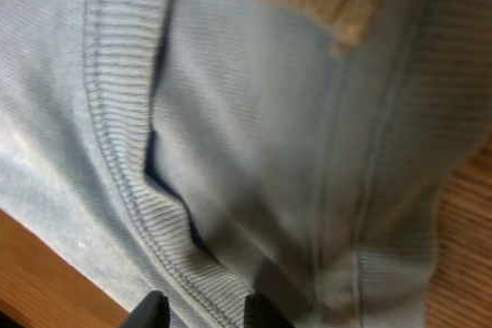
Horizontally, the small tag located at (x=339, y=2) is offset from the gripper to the right.
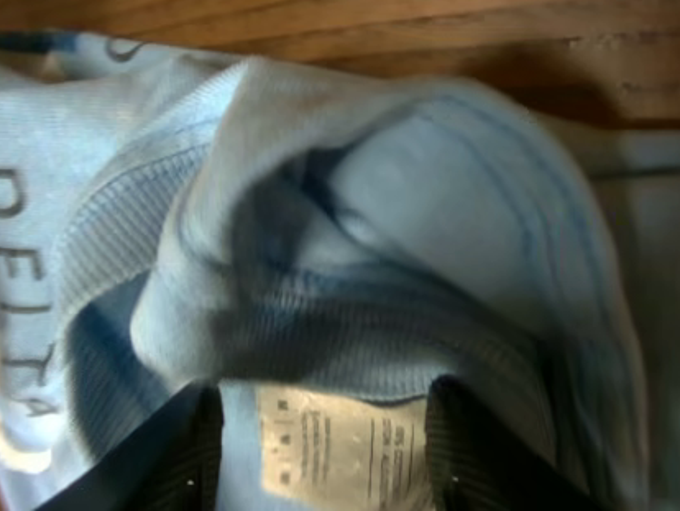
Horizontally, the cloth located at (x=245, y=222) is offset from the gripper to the left.
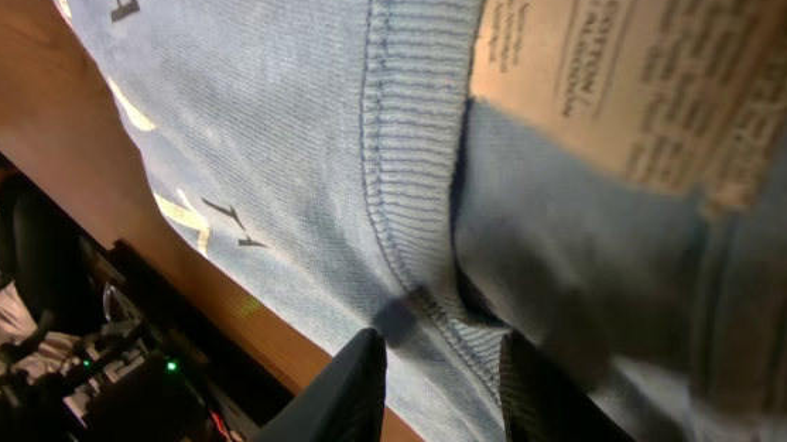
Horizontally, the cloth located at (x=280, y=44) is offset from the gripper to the left.
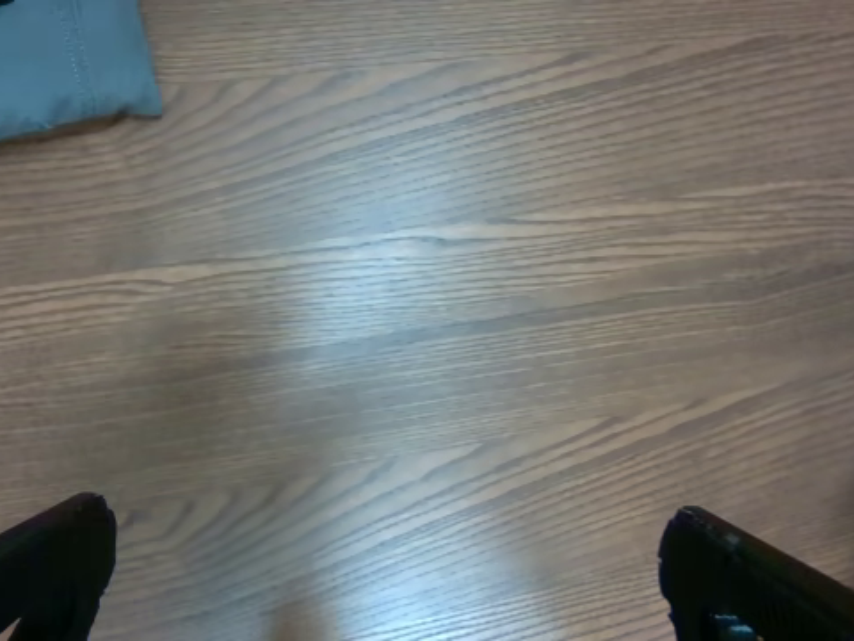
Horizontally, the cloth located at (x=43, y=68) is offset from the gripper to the left.
